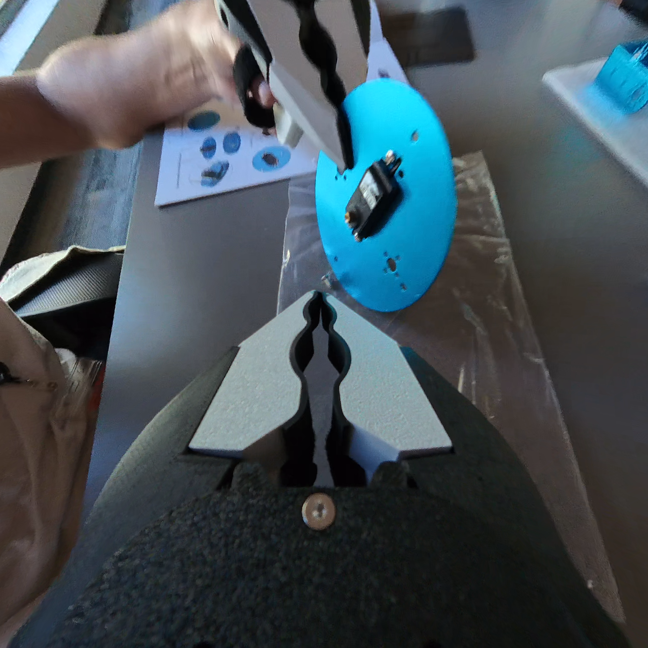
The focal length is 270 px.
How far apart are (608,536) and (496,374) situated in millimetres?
87

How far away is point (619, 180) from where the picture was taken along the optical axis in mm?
219

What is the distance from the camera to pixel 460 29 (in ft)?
1.115

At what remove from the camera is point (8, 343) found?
31.3 centimetres

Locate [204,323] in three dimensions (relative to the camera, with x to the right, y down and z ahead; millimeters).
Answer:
(-93, 0, 211)

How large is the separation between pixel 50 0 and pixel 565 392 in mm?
3576

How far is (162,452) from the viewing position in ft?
0.208

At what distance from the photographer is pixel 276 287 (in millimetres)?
216

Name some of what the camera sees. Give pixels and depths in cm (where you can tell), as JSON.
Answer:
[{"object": "crinkled clear plastic bag", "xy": [491, 315]}, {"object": "white printed sheet", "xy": [210, 164], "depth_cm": 28.8}, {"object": "thin blue metal disc", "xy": [389, 189], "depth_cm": 13.1}]

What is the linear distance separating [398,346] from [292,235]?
17.3 cm

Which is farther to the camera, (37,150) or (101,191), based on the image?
(101,191)

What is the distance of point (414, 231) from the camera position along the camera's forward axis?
0.133 meters

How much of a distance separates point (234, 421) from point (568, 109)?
0.394 metres

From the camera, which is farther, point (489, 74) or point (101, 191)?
point (101, 191)

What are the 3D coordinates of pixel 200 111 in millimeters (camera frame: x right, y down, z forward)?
(-149, -258, 330)

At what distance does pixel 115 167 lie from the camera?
160.0cm

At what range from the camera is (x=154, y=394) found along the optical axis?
7.57 inches

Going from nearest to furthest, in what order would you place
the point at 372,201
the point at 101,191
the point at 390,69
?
the point at 372,201
the point at 390,69
the point at 101,191
